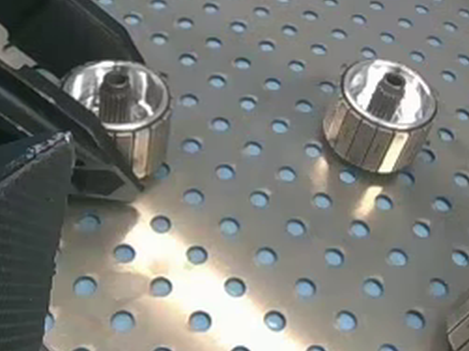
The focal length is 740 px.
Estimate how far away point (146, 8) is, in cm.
30.7
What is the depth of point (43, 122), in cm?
20.4
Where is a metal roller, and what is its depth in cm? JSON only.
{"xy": [382, 112], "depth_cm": 25.2}
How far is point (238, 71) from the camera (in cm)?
28.9
